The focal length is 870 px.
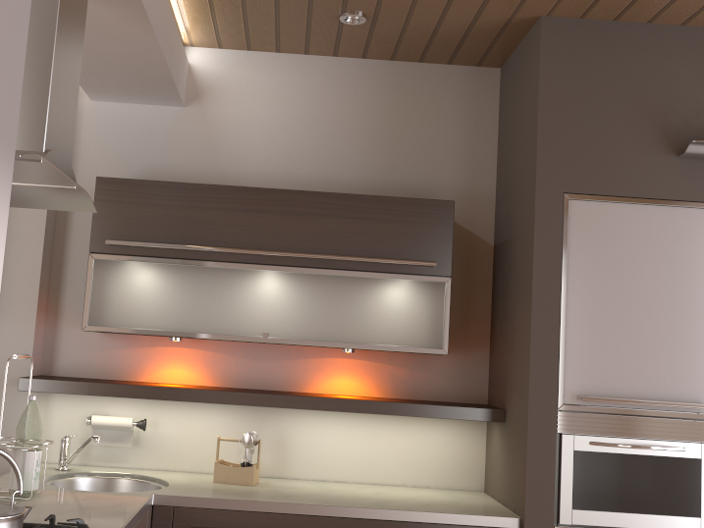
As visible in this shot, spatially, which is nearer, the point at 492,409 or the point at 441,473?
the point at 492,409

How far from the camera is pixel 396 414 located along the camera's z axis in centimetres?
333

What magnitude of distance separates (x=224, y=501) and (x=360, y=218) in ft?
3.83

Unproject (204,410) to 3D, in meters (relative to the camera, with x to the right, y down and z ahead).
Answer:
(-0.61, 0.60, 3.57)

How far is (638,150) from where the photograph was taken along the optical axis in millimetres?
3191

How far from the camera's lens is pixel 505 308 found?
11.4 ft

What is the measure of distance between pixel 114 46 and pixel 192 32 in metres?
0.64

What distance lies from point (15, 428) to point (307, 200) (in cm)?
145

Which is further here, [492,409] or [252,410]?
[252,410]

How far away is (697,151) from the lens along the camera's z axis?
3.15m

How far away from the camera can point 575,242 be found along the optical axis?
10.3 feet

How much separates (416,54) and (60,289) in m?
1.79

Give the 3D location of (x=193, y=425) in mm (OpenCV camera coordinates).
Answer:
(-649, 663, 3557)

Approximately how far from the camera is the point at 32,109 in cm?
191

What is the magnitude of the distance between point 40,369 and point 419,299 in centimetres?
157

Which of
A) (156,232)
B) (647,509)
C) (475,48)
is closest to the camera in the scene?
(647,509)

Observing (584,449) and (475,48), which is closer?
(584,449)

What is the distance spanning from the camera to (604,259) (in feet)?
10.3

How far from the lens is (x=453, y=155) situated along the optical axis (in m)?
3.75

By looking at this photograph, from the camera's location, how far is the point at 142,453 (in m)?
3.53

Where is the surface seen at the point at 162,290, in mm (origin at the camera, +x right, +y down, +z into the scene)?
(-725, 100, 3297)

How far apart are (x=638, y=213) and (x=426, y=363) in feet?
3.43

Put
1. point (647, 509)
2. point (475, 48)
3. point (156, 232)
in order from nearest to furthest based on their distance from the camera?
point (647, 509)
point (156, 232)
point (475, 48)
